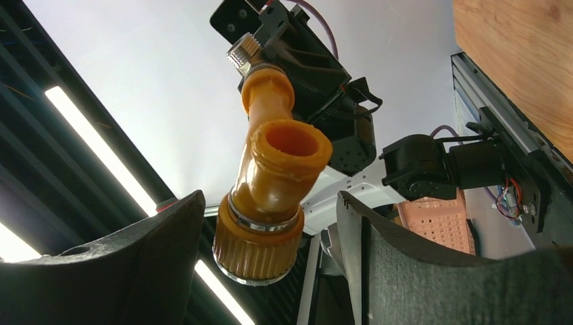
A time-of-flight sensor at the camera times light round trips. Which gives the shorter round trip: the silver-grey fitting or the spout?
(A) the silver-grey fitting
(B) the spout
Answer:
(B) the spout
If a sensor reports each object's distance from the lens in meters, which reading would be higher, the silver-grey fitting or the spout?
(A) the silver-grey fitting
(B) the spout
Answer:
(A) the silver-grey fitting
